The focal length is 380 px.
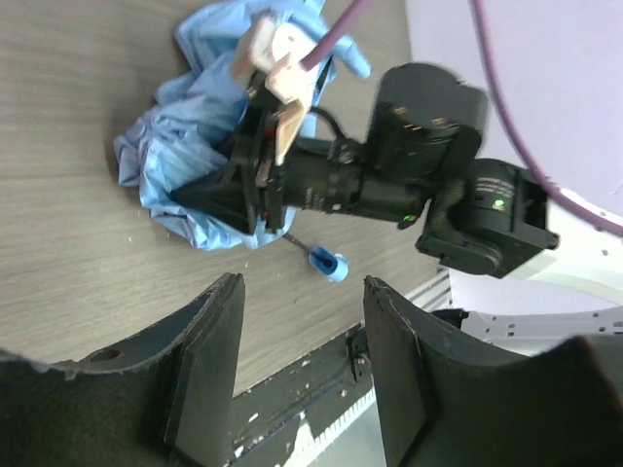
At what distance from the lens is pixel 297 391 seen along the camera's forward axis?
0.454 meters

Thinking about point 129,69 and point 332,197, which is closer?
point 332,197

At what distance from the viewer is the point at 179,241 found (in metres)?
0.344

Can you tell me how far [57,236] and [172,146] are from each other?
104 millimetres

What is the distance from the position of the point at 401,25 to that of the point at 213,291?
0.754 meters

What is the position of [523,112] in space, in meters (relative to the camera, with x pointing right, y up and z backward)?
(0.389, 0.227, -0.699)

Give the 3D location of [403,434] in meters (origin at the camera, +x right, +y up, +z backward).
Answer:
(0.021, -0.045, -0.086)

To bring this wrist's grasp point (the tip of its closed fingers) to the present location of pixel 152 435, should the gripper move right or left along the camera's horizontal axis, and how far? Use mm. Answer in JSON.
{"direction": "left", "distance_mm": 24}

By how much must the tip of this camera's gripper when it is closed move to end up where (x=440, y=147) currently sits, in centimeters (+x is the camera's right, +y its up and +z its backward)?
(7.9, 7.0, -7.5)

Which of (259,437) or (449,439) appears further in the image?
(259,437)

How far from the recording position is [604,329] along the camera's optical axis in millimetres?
380

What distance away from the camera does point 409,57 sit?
741 millimetres

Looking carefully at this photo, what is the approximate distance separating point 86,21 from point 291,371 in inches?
15.36

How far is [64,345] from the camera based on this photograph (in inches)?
10.65

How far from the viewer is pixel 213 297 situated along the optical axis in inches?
4.54

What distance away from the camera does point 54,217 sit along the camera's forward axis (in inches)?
10.63

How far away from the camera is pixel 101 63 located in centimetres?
29.8

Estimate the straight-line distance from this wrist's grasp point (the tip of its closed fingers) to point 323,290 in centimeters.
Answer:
35.7

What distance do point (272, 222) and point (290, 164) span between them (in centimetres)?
5.5

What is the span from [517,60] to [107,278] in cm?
75.6

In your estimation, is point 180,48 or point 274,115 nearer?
point 274,115

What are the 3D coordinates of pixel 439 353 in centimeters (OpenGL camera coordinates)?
(2.4, -2.2, -7.1)

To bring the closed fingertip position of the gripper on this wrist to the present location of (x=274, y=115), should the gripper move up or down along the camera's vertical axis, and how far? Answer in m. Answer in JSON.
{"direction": "up", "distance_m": 0.091}

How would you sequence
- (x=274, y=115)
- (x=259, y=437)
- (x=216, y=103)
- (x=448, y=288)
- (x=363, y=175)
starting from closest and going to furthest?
1. (x=274, y=115)
2. (x=363, y=175)
3. (x=216, y=103)
4. (x=259, y=437)
5. (x=448, y=288)

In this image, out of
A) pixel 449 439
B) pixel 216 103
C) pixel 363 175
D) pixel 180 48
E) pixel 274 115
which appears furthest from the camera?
pixel 180 48

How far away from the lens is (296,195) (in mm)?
285

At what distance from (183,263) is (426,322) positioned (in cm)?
29.1
